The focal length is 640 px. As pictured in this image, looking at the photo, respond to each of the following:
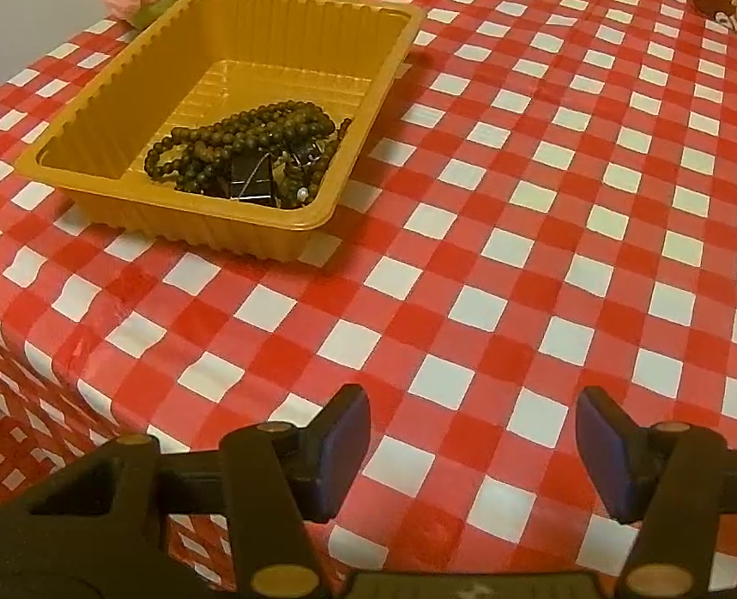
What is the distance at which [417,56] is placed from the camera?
1.802 feet

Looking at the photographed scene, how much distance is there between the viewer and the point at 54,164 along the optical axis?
0.381m

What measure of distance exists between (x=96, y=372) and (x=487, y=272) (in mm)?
240

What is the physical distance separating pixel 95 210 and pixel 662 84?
19.32 inches

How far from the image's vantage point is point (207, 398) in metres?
0.329

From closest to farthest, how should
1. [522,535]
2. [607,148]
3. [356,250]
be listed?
[522,535]
[356,250]
[607,148]

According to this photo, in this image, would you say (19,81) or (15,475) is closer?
(19,81)

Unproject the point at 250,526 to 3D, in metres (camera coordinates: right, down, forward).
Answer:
(-0.016, 0.029, 0.077)

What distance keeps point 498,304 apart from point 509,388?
0.058 meters

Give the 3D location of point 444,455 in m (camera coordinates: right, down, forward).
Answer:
(0.036, 0.077, 0.308)

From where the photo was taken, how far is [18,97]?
520 millimetres

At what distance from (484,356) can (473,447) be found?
0.056 m

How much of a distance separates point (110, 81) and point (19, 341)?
19.4cm

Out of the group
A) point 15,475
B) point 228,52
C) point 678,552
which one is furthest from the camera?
point 15,475

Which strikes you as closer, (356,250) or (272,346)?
(272,346)

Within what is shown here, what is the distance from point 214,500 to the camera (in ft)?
0.321

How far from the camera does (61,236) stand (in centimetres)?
40.6

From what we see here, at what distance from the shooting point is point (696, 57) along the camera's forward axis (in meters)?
0.553

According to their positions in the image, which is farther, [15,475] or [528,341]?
[15,475]

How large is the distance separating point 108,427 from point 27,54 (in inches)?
30.33

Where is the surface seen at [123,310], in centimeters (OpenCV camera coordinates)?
(-14.8, 0.9, 36.7)

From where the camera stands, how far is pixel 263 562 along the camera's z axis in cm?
6.9

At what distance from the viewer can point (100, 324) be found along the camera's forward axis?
360mm
